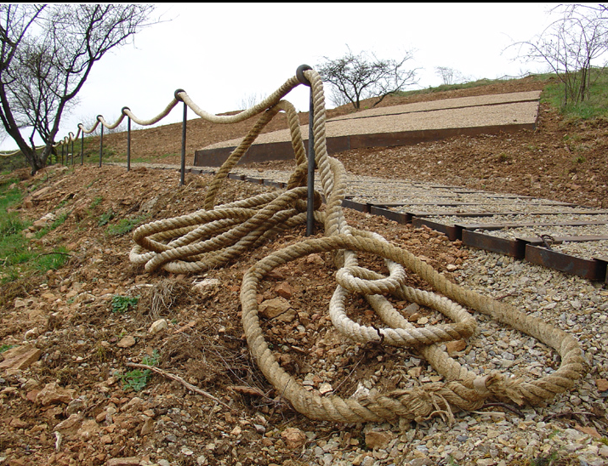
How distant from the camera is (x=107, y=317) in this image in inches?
106

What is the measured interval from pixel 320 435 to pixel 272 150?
7.05 m

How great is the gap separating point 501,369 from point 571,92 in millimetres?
8976

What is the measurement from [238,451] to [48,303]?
2.16 m

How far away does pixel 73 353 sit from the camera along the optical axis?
2.36 meters

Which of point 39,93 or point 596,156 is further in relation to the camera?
point 39,93

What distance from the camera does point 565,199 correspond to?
5.62 meters

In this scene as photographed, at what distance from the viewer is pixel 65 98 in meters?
13.3

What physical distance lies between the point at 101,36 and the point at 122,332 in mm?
12827

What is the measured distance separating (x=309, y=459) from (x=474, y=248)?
61.2 inches

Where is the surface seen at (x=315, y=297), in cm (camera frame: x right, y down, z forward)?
(6, 32, 257)

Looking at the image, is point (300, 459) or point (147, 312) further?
point (147, 312)

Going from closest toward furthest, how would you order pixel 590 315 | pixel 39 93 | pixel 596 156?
pixel 590 315
pixel 596 156
pixel 39 93

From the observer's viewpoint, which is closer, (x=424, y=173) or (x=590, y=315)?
(x=590, y=315)

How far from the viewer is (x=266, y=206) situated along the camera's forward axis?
3180 millimetres

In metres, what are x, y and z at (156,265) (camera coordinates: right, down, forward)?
(-0.92, 0.20, 3.16)

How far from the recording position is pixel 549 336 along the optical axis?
78.1 inches

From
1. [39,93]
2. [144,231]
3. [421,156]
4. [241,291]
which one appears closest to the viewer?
[241,291]

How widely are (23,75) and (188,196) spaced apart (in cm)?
1157

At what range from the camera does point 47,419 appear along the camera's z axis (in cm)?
198

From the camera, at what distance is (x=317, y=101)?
2.86 meters

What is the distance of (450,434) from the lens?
1.71 metres

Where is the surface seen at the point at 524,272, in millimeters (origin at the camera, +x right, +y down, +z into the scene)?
(1066, 192, 2462)
